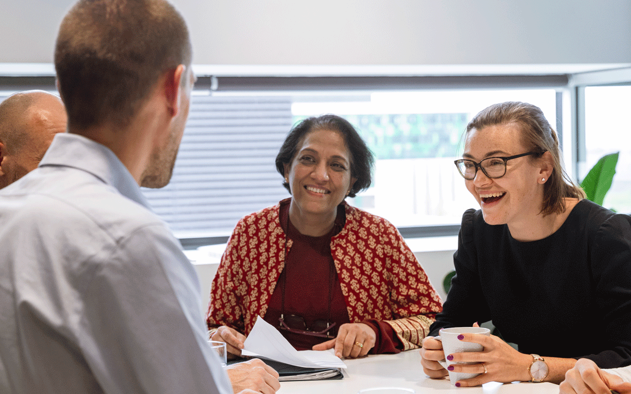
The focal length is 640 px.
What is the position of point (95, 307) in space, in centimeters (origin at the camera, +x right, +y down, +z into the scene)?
(-24, 12, 69)

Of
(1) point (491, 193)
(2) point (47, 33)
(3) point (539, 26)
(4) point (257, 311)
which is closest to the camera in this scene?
(1) point (491, 193)

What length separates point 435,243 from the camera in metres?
3.59

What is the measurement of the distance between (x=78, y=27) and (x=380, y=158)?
2958mm

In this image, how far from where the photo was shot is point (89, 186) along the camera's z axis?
74 cm

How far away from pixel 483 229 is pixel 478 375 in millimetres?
608

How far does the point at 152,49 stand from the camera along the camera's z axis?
2.64ft

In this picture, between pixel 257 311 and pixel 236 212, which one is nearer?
pixel 257 311

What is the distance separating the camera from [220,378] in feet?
2.51

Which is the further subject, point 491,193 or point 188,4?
point 188,4

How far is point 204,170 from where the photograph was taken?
134 inches

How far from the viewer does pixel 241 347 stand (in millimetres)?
1933

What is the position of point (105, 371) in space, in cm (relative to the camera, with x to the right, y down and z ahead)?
(-23, 19, 70)

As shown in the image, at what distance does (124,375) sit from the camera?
0.71 m

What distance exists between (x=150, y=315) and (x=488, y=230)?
4.78 feet

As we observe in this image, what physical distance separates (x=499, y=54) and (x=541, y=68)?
410 millimetres

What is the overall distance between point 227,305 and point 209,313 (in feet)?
0.24

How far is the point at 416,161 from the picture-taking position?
3.71 m

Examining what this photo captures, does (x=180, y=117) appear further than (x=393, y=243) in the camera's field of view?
No

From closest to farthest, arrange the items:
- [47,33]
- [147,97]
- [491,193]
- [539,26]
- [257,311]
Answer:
[147,97] → [491,193] → [257,311] → [47,33] → [539,26]

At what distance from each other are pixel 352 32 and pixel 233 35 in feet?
1.85

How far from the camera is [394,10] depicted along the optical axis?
3092 mm

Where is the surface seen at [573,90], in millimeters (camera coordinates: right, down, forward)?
(1544, -640, 3819)
